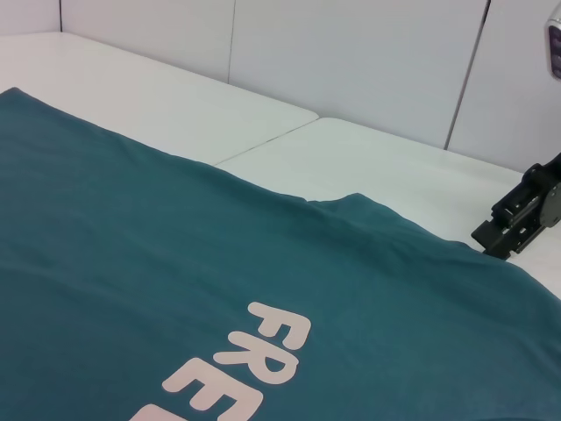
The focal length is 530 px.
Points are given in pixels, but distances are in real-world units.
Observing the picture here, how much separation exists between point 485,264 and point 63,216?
0.36m

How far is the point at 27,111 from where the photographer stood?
2.115 ft

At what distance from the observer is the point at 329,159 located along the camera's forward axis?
683 millimetres

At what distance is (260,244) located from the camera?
1.509 ft

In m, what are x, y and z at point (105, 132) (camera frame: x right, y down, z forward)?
(-0.196, -0.095, 0.623)

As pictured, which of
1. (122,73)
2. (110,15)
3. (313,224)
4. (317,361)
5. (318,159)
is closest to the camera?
(317,361)

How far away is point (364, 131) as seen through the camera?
2.642 ft

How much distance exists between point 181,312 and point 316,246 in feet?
0.49

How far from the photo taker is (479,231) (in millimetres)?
491

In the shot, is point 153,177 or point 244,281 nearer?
point 244,281

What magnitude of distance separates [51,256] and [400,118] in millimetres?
563

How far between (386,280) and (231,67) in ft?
1.94

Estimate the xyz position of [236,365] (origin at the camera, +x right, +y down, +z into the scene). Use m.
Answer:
(-0.024, 0.093, 0.330)

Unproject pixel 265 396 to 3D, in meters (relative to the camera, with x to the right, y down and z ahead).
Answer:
(-0.006, 0.106, 0.312)

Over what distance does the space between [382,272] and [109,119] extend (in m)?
0.42

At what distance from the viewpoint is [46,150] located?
565 mm

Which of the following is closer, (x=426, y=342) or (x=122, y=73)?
(x=426, y=342)

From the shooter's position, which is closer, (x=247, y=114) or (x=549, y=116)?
(x=549, y=116)

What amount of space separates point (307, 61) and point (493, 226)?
18.25 inches

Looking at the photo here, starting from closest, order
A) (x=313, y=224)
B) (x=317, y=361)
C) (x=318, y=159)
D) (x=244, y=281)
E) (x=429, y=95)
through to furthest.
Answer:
(x=317, y=361)
(x=244, y=281)
(x=313, y=224)
(x=318, y=159)
(x=429, y=95)

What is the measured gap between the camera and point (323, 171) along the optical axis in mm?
644

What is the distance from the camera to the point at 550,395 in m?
0.35

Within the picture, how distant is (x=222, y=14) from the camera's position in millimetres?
890
